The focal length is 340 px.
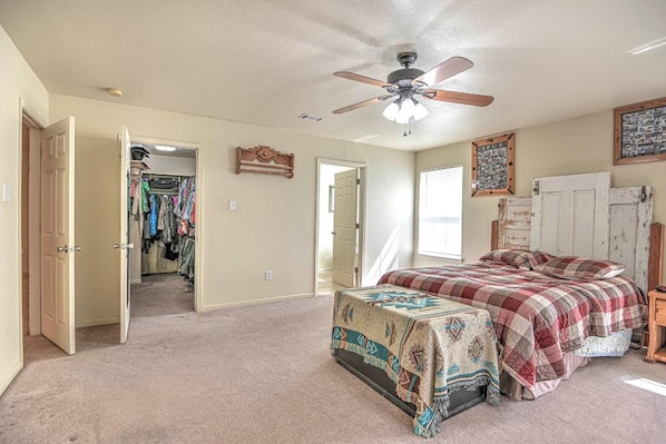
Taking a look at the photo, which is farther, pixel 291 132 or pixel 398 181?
pixel 398 181

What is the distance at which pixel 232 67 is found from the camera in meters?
2.79

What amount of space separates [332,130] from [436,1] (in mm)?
2879

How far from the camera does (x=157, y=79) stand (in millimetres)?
3051

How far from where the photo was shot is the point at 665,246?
3251mm

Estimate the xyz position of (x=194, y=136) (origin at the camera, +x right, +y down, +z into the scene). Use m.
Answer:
(-1.71, -1.05, 4.17)

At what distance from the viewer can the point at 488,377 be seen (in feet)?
7.23

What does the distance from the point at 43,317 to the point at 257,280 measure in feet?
7.31

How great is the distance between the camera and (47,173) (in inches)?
123

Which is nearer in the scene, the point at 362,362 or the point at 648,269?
the point at 362,362

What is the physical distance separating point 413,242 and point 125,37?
5031mm

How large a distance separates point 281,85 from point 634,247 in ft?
12.5

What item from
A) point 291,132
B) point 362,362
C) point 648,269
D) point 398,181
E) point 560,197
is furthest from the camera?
point 398,181

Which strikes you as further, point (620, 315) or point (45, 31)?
point (620, 315)

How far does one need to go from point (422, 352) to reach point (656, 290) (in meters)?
2.50

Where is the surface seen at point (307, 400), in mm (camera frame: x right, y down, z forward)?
(-166, 1177, 2222)

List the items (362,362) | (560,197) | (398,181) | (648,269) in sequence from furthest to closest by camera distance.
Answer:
(398,181)
(560,197)
(648,269)
(362,362)

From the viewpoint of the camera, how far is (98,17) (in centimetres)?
211

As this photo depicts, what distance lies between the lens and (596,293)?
278cm

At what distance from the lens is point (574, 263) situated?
3.34 m

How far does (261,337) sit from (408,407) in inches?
68.1

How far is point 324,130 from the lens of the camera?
4739 mm

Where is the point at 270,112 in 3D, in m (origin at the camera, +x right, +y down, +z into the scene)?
(-0.74, -1.28, 3.98)
